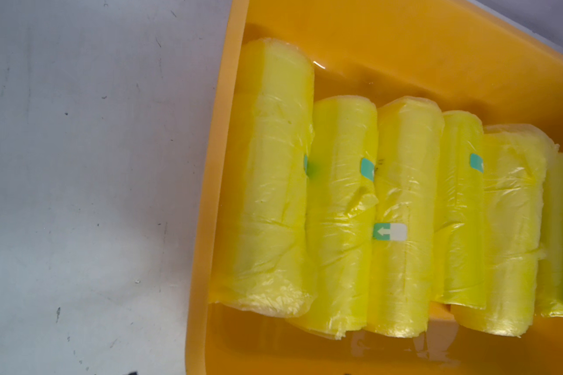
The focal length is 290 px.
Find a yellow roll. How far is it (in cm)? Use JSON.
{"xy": [263, 279], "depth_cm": 14.2}
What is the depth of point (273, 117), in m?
0.152
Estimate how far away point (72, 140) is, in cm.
16.9
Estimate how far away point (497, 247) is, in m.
0.205
